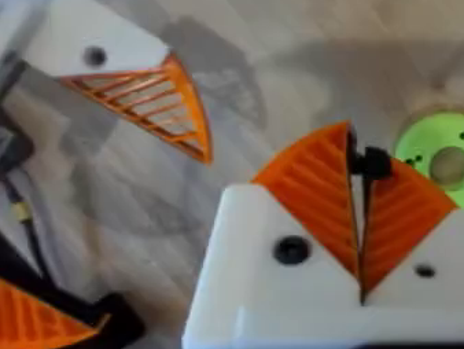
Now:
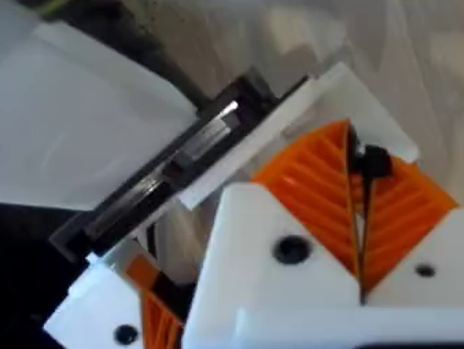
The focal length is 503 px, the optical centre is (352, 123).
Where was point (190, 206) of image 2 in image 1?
out of view
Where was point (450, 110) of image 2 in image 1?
[289, 57]
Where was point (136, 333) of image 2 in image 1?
out of view
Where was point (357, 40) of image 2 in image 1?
[181, 17]
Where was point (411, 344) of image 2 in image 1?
on the gripper
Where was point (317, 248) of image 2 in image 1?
on the gripper
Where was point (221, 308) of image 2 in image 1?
on the gripper
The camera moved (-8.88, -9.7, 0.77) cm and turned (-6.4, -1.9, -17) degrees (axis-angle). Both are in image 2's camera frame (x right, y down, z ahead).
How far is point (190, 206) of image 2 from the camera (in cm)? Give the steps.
In image 1: out of view, so can't triangulate
Depth by eye ≈ 20.0 cm
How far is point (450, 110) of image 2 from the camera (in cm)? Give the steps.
In image 1: (289, 57)
Lens distortion: small
With the camera's turn undone = (289, 57) rotated by (6.4, 1.9, 17) degrees = (335, -14)
Parallax in y = -14 − 110 = -124 px
Pixels from centre = -14 − 123 = -137 px
Depth = (focal length × move down − pixels from centre × move ahead) ÷ parallax = (503 × (-9.7) − (-137) × 0.77) ÷ (-124) = (-4879.1 − (-105.49)) ÷ (-124) = -4773.61 ÷ (-124) = 38.5 cm
